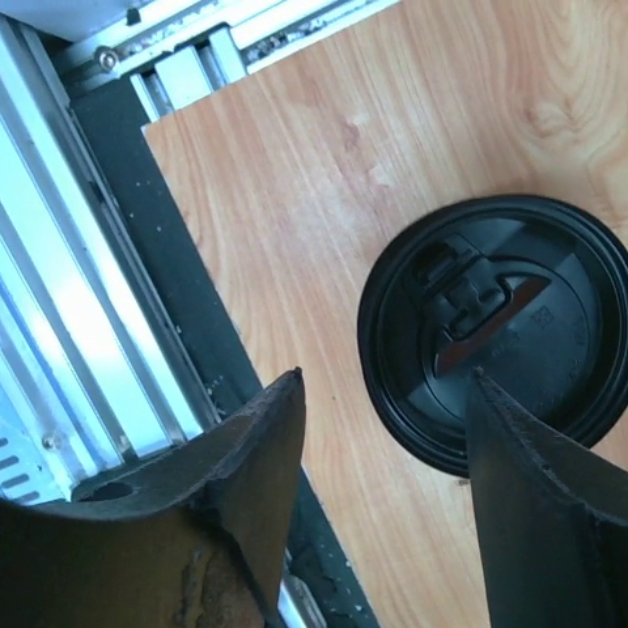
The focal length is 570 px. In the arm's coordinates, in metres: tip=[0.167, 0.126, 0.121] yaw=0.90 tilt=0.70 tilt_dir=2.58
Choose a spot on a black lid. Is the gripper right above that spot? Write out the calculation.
Black lid: pixel (505, 327)
Where the gripper would land: (394, 353)
Gap right in the picture ≈ 0.036 m
Gap up in the picture ≈ 0.008 m
Picture right, in the arm's axes = (cos(yaw), sin(yaw)) = (cos(0.90), sin(0.90)) = (0.622, 0.783)
Picture up, in the arm's axes = (-sin(yaw), cos(yaw)) = (-0.783, 0.622)
Move = gap right × picture right + gap up × picture up = 0.036 × (0.622, 0.783) + 0.008 × (-0.783, 0.622) = (0.016, 0.033) m
New position = tip + move = (0.167, 0.126) + (0.016, 0.033) = (0.183, 0.159) m
Length of the move = √(0.016² + 0.033²) = 0.037 m
Lined up (within 0.02 m)? 0.037 ≥ 0.02, so no
